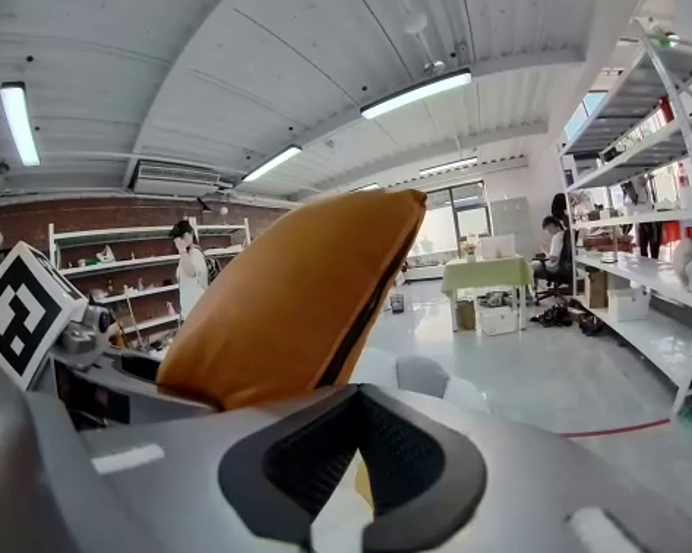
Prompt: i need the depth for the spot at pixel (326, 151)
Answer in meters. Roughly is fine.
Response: ~3.6 metres

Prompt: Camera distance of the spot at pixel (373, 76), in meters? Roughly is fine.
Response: ~1.9 metres

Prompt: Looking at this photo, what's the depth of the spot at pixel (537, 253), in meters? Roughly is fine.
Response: ~4.0 metres

